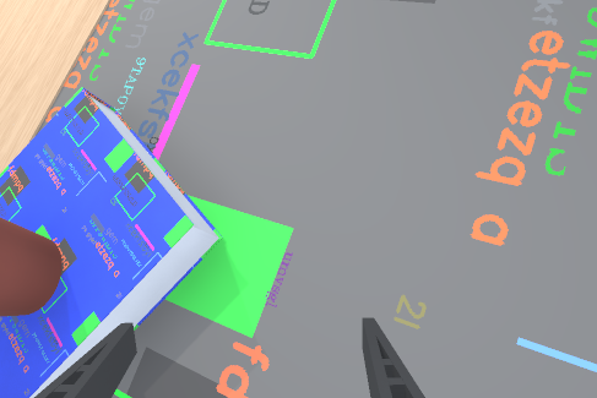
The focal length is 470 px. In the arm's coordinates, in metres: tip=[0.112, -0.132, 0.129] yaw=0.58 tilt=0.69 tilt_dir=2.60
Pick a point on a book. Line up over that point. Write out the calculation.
Book: at (98, 284)
Going straight down, the gripper lands at: (353, 345)
Gap right in the image ≈ -0.153 m
Gap up in the image ≈ 0.039 m
Image right, in the arm's axes = (cos(yaw), sin(yaw)) = (cos(0.58), sin(0.58)) = (0.836, 0.548)
Image up, in the arm's axes = (-sin(yaw), cos(yaw)) = (-0.548, 0.836)
Move = gap right × image right + gap up × image up = -0.153 × (0.836, 0.548) + 0.039 × (-0.548, 0.836) = (-0.149, -0.051) m
Goal = tip + move = (0.112, -0.132) + (-0.149, -0.051) = (-0.037, -0.183) m
Length of the move = √((-0.149)² + (-0.051)²) = 0.157 m
Lined up to begin with (within 0.02 m)? 0.157 ≥ 0.02, so no
